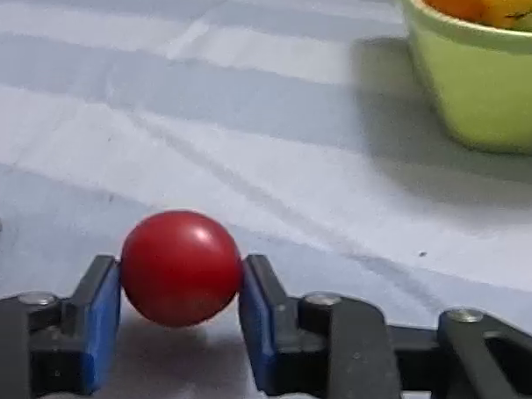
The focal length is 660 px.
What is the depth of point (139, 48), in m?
0.352
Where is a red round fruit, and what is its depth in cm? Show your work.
Pixel: (180, 264)
Opposite edges: (180, 210), (180, 327)
Apparent span = 327 - 210 = 117 px
Actual span ≈ 2.5 cm
Distance from the camera = focal length · actual span / apparent span = 660 · 2.5 / 117 = 14.1 cm
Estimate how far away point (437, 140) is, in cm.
24.8
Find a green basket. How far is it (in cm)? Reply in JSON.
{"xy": [521, 93], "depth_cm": 21.2}
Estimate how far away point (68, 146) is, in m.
0.257
